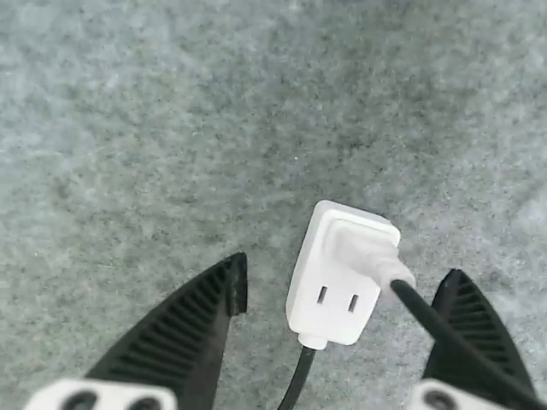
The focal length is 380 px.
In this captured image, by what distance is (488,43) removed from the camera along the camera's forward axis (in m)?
0.141

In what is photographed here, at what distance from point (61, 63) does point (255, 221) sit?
0.293 ft

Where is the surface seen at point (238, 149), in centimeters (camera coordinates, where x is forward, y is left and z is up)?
(14.6, 1.7, 2.1)

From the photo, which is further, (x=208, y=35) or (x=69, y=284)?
(x=69, y=284)

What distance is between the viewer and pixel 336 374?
17.2 cm

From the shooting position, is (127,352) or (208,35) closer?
(127,352)

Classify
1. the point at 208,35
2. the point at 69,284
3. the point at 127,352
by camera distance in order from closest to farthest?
the point at 127,352, the point at 208,35, the point at 69,284

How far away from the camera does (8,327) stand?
160 millimetres

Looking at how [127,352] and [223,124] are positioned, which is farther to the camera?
[223,124]

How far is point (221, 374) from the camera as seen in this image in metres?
0.170

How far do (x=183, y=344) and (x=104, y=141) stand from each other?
0.290ft

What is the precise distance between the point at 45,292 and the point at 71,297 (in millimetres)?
10

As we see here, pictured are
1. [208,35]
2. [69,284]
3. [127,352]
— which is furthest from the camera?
[69,284]

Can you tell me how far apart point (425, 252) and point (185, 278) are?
99 millimetres

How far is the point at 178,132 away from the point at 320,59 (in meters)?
0.059

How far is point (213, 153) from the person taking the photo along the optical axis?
0.146m

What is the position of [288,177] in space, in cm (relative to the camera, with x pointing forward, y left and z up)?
(14.9, -0.2, 1.1)

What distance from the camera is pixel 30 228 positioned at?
0.492ft

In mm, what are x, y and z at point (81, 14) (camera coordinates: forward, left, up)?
(133, 69, 66)

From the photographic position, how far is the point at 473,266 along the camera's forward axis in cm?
16.2

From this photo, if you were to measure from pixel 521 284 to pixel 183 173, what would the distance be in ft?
0.486

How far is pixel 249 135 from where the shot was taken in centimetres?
14.5

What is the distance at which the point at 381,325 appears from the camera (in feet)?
0.547
